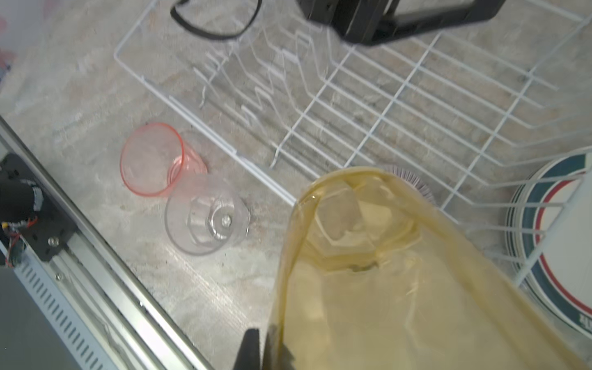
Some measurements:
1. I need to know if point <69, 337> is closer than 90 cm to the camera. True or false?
true
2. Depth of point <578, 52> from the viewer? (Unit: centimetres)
36.8
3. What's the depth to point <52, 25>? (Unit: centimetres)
47.7
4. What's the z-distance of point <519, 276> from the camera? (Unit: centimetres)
22.3
